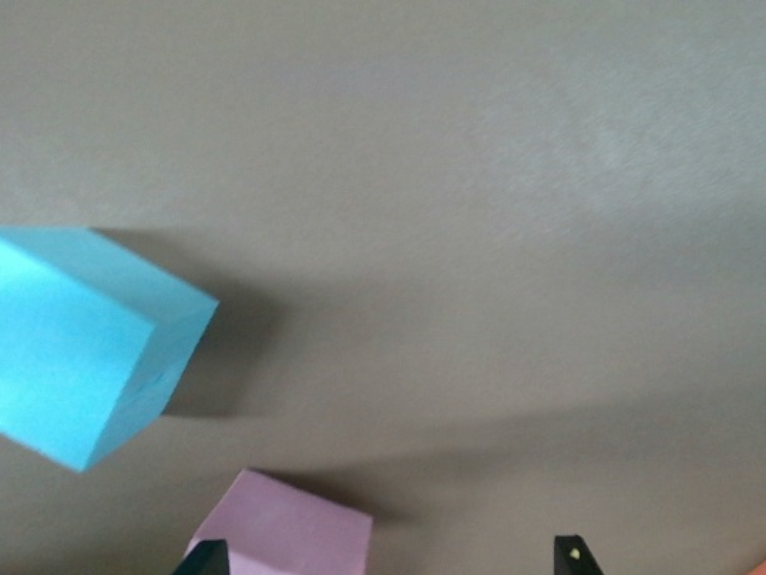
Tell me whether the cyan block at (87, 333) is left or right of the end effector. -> left
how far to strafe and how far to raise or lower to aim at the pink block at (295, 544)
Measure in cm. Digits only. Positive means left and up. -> (4.1, -2.4)
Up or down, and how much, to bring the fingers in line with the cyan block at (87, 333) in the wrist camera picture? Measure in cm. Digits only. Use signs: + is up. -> 6.2
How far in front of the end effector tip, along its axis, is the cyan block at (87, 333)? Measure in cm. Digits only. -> 1.7
